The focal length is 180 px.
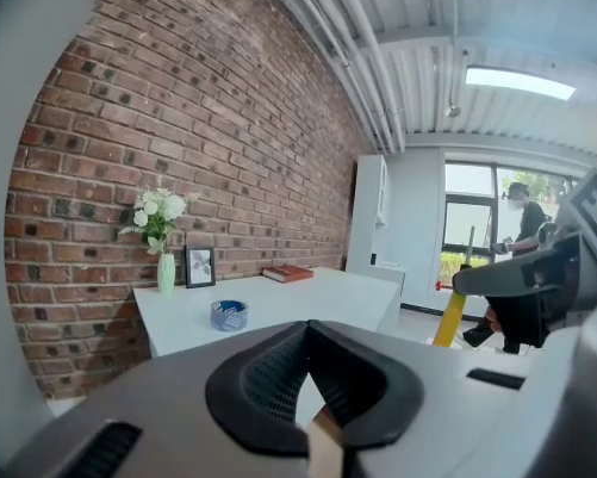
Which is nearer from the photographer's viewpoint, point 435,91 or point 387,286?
point 387,286

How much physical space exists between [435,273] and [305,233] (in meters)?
2.409

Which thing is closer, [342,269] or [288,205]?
[288,205]

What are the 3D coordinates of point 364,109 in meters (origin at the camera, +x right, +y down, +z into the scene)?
(0.747, -1.521, 1.742)

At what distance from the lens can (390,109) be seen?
167.0 centimetres

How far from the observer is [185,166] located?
0.548 meters

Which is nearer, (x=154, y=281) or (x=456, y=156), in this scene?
(x=154, y=281)

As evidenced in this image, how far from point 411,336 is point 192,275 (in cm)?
218.3

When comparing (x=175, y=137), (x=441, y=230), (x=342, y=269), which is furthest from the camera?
(x=441, y=230)

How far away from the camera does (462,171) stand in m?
2.401

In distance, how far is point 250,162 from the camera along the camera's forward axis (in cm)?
77.6

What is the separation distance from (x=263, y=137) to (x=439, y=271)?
3255mm

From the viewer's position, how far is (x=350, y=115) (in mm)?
1683

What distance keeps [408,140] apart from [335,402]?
3.535 m

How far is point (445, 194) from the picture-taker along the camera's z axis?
2298 millimetres

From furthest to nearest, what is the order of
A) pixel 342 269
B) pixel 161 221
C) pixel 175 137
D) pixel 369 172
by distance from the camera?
pixel 342 269 → pixel 369 172 → pixel 175 137 → pixel 161 221

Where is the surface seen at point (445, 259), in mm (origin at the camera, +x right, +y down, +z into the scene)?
(2488, 349, 2509)

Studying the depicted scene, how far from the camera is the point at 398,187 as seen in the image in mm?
2661

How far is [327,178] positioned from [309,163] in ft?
0.909

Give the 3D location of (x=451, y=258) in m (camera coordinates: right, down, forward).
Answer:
(2.580, 0.327, 2.458)

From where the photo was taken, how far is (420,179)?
2.496m

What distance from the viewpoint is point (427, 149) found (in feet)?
7.996

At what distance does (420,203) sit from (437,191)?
365 mm
